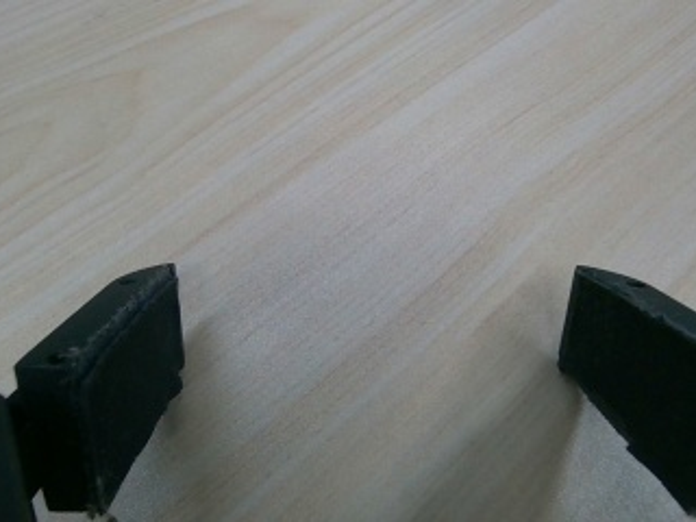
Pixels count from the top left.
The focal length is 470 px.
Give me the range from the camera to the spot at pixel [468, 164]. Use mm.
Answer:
163 millimeters.
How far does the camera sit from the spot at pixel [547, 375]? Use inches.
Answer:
5 inches.
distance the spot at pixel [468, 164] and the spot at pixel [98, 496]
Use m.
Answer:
0.14 meters.
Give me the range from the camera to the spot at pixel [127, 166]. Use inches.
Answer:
6 inches.
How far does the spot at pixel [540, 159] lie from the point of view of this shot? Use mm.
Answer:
165 millimeters.
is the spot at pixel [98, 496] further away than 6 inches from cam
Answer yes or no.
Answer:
No.
